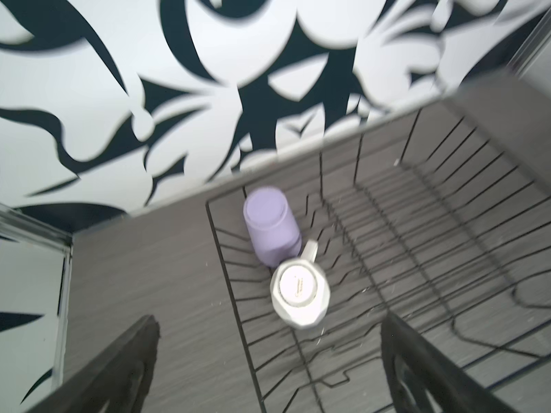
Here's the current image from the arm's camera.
**Find the depth of the surface at (x=526, y=40). I need it in mm.**
578 mm

**Find the depth of the surface at (x=58, y=373). I need it in mm.**
413 mm

**Find the depth of the surface at (x=432, y=130). I need it in mm.**
540 mm

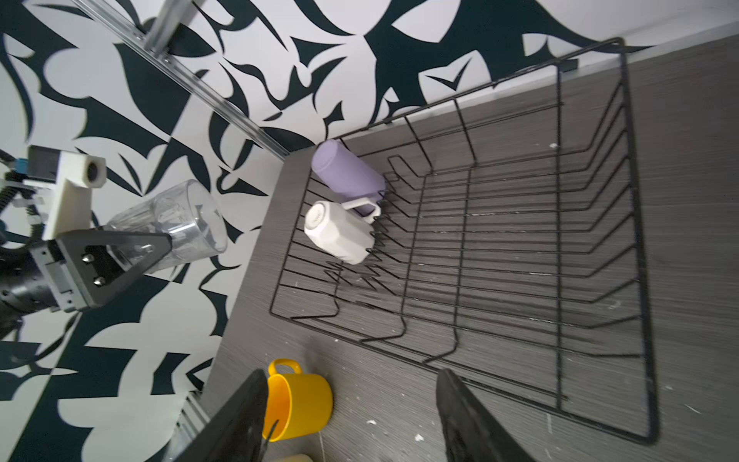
**Find the depth of the surface at (x=403, y=49). I need it in mm.**
465 mm

**Find the depth of the surface at (x=474, y=105). I need it in mm.**
481 mm

**Find the depth of the surface at (x=581, y=98). I need it in mm.**
366 mm

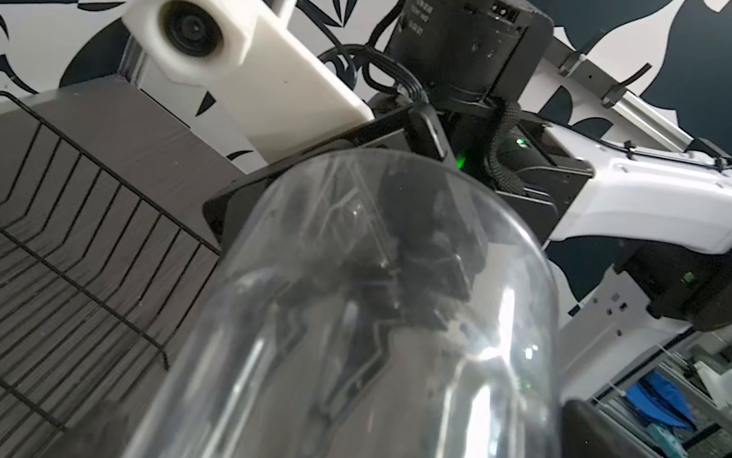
**Find the depth of the surface at (x=704, y=82). I need it in mm.**
651 mm

**Find the depth of the surface at (x=209, y=76). I need it in mm.**
154 mm

**Find the depth of the surface at (x=583, y=406). I need it in mm.**
91 mm

